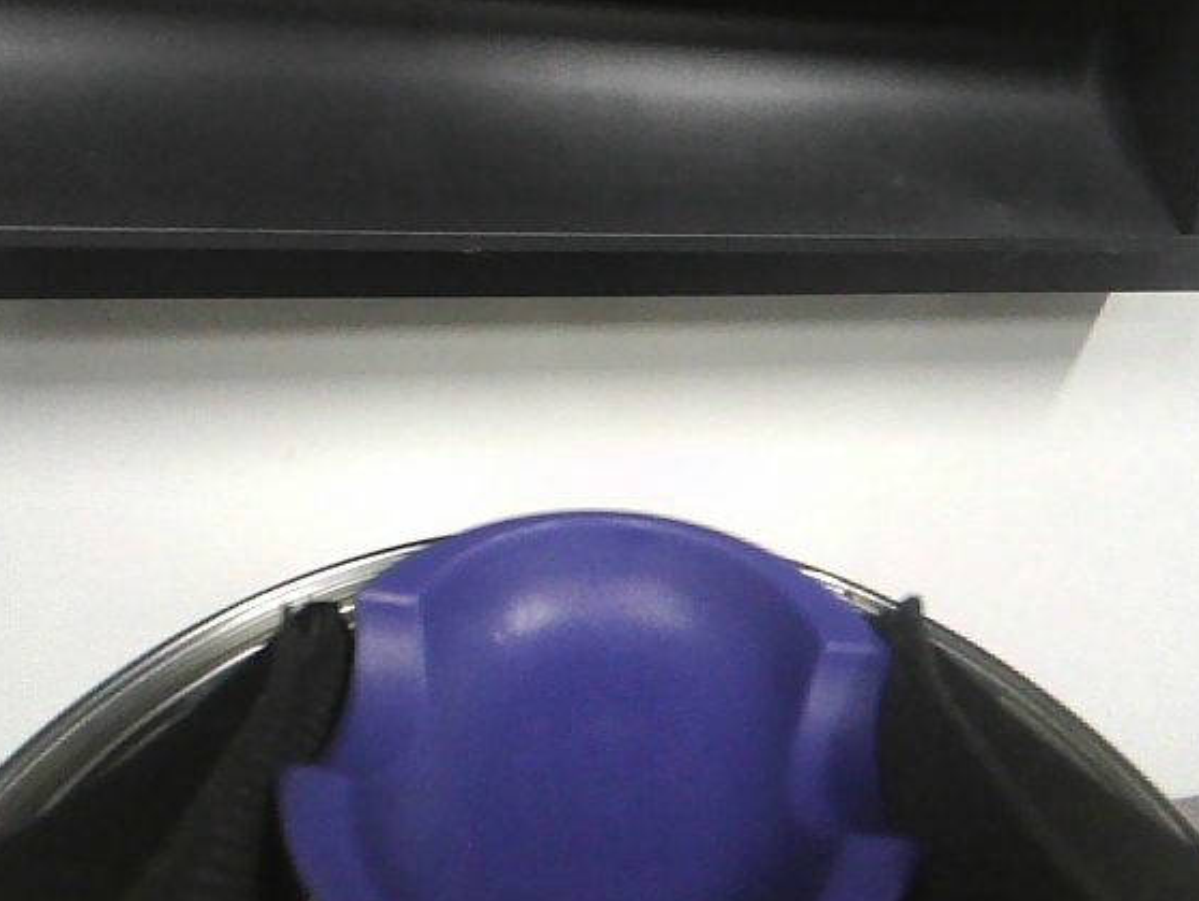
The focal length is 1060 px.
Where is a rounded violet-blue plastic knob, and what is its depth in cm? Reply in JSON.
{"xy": [609, 730], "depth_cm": 11.2}
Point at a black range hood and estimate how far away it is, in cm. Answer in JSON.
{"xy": [645, 99], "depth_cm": 38.9}
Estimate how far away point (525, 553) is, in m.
0.120
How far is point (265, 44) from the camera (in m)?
0.355
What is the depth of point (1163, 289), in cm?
43.2
